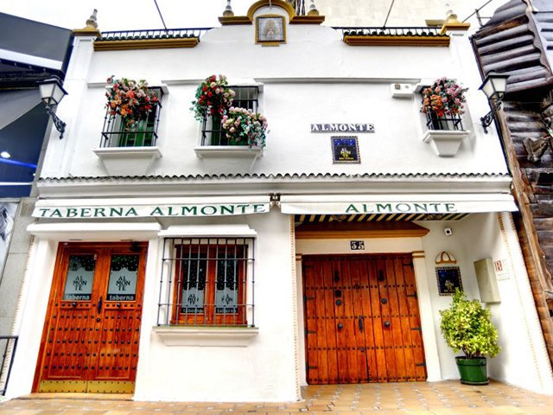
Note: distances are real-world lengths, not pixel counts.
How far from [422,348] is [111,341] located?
5.70 metres

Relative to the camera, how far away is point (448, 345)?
223 inches

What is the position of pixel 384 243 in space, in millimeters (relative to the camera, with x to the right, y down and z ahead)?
(2298, 766, 6672)

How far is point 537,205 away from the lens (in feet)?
17.4

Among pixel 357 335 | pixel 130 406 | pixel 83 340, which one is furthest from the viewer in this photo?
pixel 357 335

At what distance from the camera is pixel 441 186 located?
5.56 meters

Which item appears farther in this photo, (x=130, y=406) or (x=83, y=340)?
(x=83, y=340)

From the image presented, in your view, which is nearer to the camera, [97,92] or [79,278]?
[79,278]

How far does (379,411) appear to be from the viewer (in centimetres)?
409

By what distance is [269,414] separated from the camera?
4.03 m

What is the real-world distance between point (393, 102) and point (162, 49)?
517 centimetres

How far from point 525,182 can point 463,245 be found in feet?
5.67

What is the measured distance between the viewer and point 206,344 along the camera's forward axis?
482 cm

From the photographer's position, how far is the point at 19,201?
5.56 meters

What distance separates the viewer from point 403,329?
6.25 m

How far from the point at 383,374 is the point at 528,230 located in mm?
3664

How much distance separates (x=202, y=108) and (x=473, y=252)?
6.04m

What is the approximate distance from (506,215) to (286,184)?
390 centimetres

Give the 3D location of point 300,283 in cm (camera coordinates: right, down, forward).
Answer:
(49, 155, 639)

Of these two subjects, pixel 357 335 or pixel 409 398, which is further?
pixel 357 335

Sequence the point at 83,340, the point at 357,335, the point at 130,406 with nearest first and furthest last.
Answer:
the point at 130,406 < the point at 83,340 < the point at 357,335

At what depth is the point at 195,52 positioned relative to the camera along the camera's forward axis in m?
6.88

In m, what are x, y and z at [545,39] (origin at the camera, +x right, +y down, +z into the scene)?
(5.37, -3.35, 6.23)
